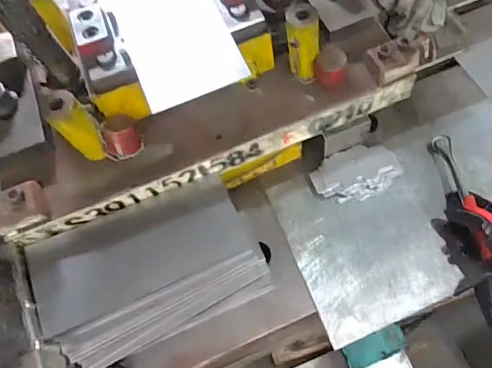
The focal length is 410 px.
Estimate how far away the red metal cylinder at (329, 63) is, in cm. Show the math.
Edges: (331, 43), (331, 87)
Real size ≈ 5.9 cm
Size in the image = 87 - 43 = 44 px
Distance from the camera = focal length · real size / size in the image = 410 · 5.9 / 44 = 55.0 cm
